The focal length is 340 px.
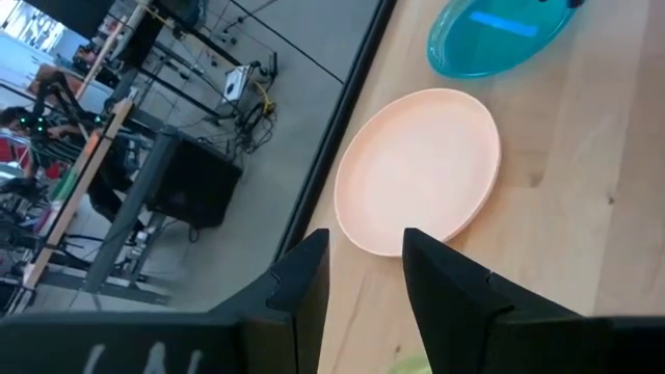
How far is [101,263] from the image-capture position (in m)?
2.259

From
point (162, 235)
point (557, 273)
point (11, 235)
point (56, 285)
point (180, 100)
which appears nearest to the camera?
point (557, 273)

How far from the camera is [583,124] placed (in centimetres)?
26.4

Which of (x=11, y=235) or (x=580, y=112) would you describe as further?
(x=11, y=235)

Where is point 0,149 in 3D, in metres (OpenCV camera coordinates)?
(-2.350, -0.294, 2.343)

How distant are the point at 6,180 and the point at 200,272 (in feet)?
4.974

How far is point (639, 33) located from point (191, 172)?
2.344m

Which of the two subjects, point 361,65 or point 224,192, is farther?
point 224,192

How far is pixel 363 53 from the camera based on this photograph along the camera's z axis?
49.1 centimetres

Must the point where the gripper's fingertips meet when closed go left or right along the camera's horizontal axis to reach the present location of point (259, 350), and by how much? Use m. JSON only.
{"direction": "left", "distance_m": 0.019}

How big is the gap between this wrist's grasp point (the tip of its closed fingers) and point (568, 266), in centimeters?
19.9

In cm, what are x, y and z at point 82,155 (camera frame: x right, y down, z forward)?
(-165.6, -23.3, 218.3)

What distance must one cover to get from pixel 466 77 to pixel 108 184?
2.505 meters

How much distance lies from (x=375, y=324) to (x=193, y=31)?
3.013 m

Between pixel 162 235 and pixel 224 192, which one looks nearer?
pixel 224 192

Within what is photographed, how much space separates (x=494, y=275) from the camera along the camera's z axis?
7.3cm

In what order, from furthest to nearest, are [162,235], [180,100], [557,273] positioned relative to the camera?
[180,100], [162,235], [557,273]

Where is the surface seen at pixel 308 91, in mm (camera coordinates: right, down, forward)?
(-193, -701, 2388)

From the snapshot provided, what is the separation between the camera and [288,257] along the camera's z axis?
0.274 feet

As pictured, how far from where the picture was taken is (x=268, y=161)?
237.0 centimetres

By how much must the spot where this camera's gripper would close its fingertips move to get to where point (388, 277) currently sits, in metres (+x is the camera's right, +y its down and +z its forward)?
(0.041, 0.065, 0.216)

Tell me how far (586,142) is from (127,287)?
2864 mm

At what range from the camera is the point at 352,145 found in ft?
1.365

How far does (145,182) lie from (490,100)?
7.344 feet

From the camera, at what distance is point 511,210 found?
27.4 cm

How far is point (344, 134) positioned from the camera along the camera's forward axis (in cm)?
46.4

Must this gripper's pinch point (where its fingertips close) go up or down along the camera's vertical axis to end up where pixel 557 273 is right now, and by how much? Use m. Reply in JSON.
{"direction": "down", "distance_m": 0.039}
